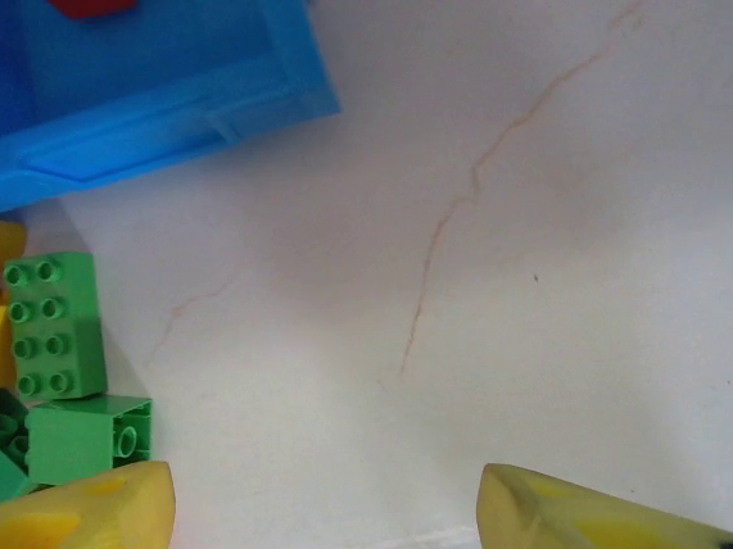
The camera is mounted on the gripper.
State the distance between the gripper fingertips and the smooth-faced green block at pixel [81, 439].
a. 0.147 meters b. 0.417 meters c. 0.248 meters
a
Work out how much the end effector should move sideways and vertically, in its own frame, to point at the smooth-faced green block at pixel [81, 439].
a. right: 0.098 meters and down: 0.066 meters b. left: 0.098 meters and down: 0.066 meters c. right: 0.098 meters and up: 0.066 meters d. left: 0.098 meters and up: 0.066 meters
b
